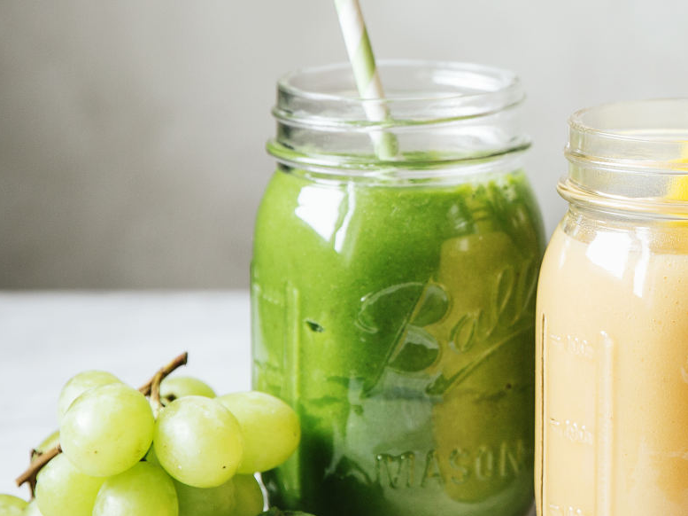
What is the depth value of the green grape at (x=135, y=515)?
It's roughly 49.3 centimeters from the lens.
